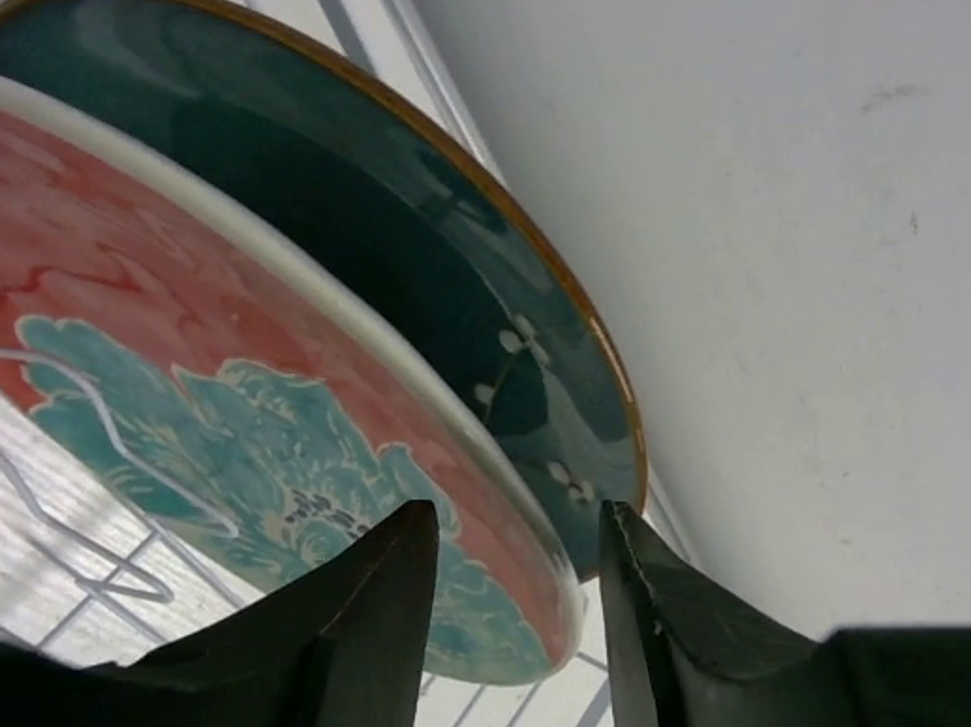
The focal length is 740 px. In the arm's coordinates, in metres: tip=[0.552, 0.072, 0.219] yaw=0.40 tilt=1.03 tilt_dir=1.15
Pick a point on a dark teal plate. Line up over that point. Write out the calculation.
Dark teal plate: at (260, 109)
Going straight down, the gripper lands at: (470, 501)
Offset right in the image ≈ -0.025 m
Offset up in the image ≈ 0.078 m
Image right, in the arm's axes = (cos(yaw), sin(yaw)) = (cos(0.40), sin(0.40)) = (0.921, 0.389)
Image up, in the arm's axes = (-sin(yaw), cos(yaw)) = (-0.389, 0.921)
Move = offset right × image right + offset up × image up = -0.025 × (0.921, 0.389) + 0.078 × (-0.389, 0.921) = (-0.053, 0.062) m
New position = tip + move = (0.552, 0.072) + (-0.053, 0.062) = (0.499, 0.134) m
Distance to move = √((-0.053)² + 0.062²) = 0.082 m
Lined up before moving (within 0.02 m)? 0.082 ≥ 0.02, so no
